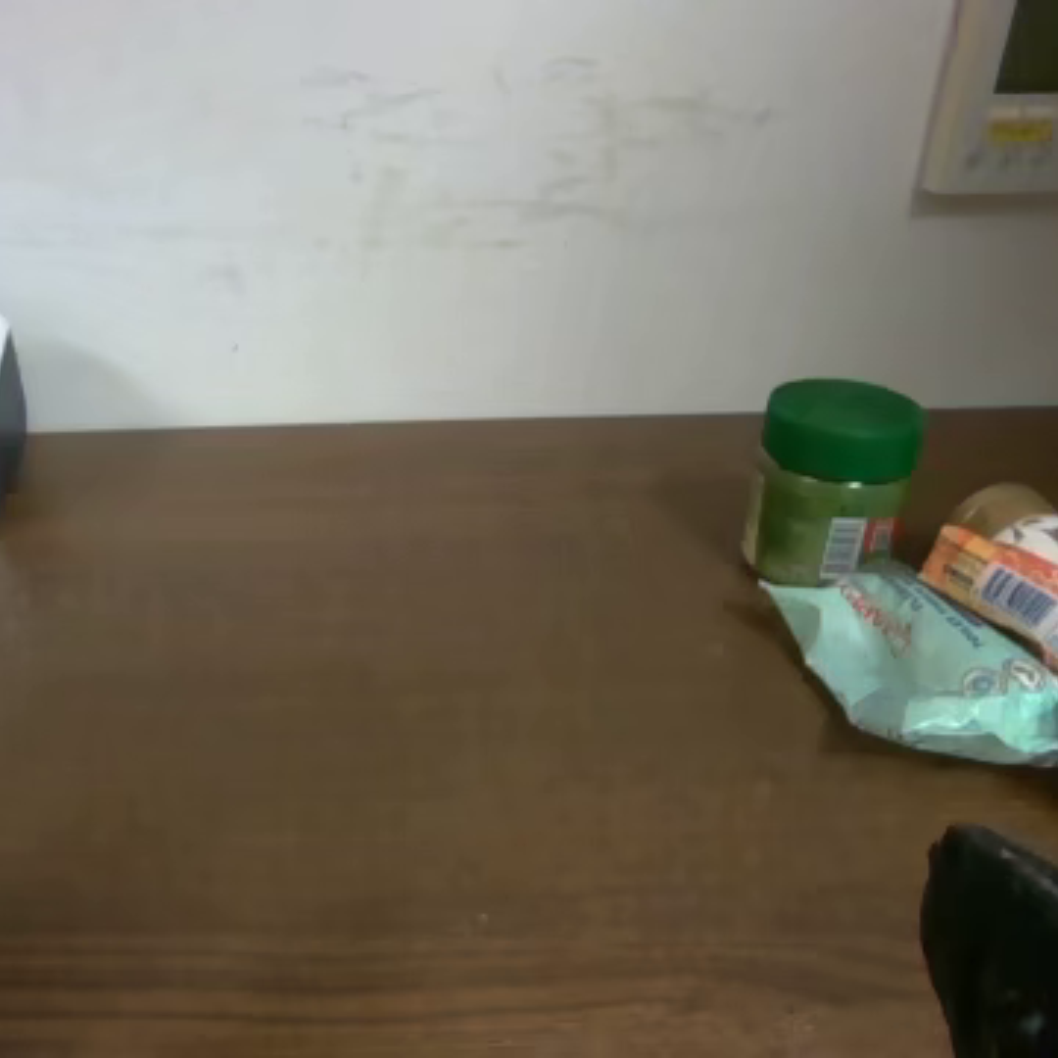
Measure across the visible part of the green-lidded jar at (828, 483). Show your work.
Actual size ≈ 5.9 cm
Endpoints: (758, 471), (900, 497)
Size in pixels = √((900 - 758)² + (497 - 471)²) = 144 px
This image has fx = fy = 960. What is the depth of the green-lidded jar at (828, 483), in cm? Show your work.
Depth = focal length × actual size / size in pixels = 960 × 5.9 / 144 = 39.3 cm
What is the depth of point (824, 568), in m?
0.42
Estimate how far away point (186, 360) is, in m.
0.61
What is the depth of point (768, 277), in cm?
60.0
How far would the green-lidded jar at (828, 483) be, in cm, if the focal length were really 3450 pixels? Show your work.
Depth = focal length × actual size / size in pixels = 3450 × 5.9 / 144 = 141.4 cm
